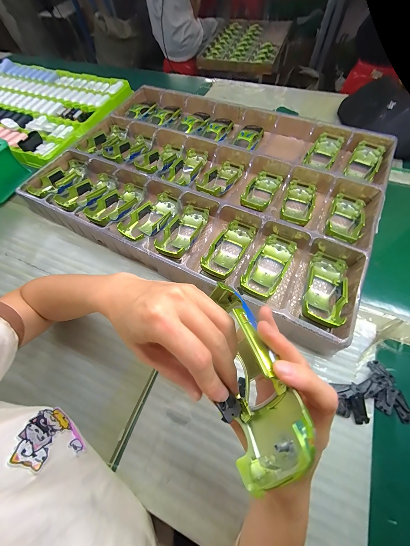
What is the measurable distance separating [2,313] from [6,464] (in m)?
0.145

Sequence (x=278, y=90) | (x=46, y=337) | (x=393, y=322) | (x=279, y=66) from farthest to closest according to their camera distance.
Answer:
(x=279, y=66), (x=278, y=90), (x=46, y=337), (x=393, y=322)

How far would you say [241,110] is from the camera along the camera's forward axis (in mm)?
502

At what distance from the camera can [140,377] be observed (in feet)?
0.955

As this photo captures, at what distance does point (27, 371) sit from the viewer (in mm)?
302

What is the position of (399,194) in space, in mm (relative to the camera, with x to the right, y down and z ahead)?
(490, -197, 505)

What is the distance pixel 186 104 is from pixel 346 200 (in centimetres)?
45.8

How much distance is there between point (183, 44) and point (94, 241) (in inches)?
69.99

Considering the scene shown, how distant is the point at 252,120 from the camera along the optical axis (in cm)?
50.6

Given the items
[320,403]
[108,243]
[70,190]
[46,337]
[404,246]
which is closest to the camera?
[320,403]

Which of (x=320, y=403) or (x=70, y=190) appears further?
(x=70, y=190)

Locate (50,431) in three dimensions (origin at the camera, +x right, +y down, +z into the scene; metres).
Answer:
(-0.149, 0.152, 0.194)

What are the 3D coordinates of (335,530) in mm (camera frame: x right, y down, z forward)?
(139, 274, 214)

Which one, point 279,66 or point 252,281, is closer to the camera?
point 252,281

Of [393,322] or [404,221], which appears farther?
[404,221]

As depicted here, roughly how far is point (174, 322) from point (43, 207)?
1.424 feet

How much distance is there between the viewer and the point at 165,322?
0.417 ft

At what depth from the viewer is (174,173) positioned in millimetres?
441

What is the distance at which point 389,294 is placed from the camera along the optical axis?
0.492m

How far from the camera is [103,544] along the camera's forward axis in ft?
0.531

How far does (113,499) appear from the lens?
20.0 centimetres

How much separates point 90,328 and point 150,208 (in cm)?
24.6

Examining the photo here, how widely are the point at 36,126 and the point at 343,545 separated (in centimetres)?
97.4
